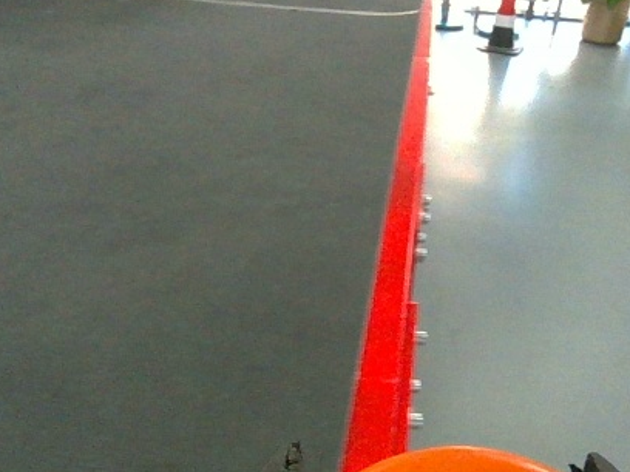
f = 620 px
What's the depth of pixel (422,36) in this frame? Answer in mm. Digits only.
Answer:
1175
Work out how far pixel (283,216) is from the camera's viewpoint. Answer in mm. Digits only.
Answer:
624
What distance is pixel (93,51) from the camera at? Answer in mm. Digits only.
Answer:
1077
Is pixel (359,406) more than 900 millimeters from where the picture was taken?
Answer:
no
940 millimeters — is pixel (338,241) closer than that to the camera?
Answer:
yes
